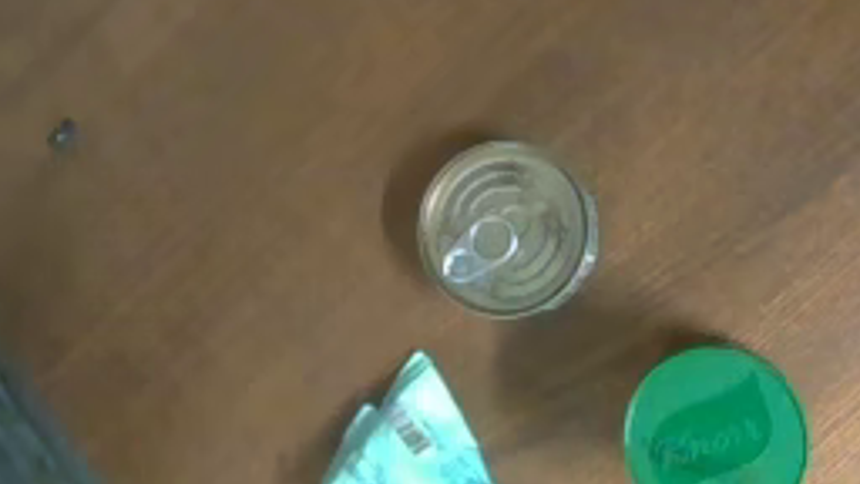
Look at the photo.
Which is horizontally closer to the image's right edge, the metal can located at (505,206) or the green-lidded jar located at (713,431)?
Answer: the green-lidded jar
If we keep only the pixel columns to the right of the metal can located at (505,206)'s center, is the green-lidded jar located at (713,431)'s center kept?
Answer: yes
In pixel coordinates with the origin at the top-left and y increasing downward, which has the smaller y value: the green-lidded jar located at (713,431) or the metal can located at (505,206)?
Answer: the metal can
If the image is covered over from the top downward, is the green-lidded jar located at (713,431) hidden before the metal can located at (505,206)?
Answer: no
